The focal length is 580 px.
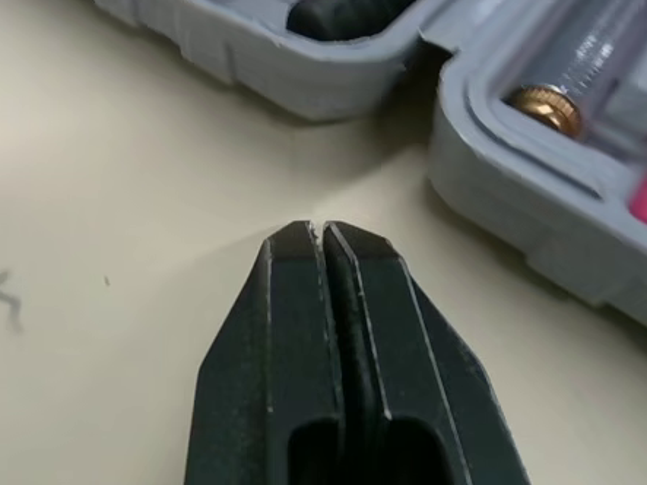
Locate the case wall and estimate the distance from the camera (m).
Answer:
(303,63), 0.106 m

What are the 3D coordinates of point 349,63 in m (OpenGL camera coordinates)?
(0.005, 0.033, -0.106)

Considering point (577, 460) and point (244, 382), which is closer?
point (244, 382)

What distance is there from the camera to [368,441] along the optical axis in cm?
5.8

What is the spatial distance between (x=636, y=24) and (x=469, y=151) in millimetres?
61

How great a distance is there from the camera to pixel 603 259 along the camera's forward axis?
0.304 ft

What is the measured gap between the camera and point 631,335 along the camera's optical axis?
101 mm

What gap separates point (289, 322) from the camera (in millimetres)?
64

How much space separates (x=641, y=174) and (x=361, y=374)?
7.9 centimetres

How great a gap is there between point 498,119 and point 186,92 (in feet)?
0.21

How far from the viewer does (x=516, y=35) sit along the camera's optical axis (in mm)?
114

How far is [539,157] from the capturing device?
0.09 m

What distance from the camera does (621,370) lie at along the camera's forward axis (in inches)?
3.78

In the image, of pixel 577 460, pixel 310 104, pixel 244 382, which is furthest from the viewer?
pixel 310 104

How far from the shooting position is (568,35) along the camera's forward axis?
12.2 cm

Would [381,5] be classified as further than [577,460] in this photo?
Yes

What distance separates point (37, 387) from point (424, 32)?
97 mm

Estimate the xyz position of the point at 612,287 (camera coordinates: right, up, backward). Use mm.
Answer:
(47, -7, -96)
